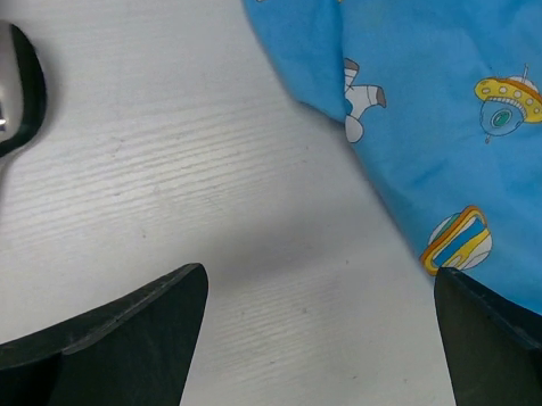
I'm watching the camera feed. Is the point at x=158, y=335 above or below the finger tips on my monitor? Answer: below
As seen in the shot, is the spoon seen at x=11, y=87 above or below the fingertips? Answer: above
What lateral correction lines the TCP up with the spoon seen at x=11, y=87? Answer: 0.148 meters to the left
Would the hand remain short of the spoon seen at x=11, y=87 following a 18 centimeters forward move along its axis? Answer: nope
